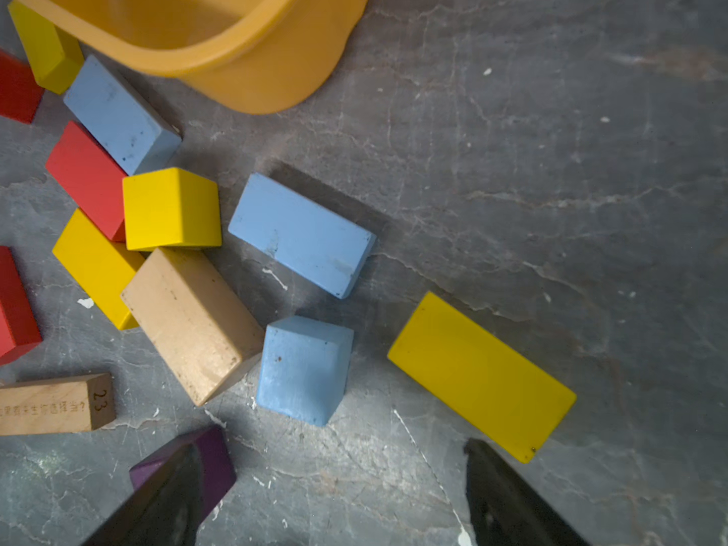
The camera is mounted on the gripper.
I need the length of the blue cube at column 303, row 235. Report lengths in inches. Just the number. 2.4
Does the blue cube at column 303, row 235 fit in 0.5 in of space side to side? No
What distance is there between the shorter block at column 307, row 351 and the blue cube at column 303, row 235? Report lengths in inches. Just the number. 1.8
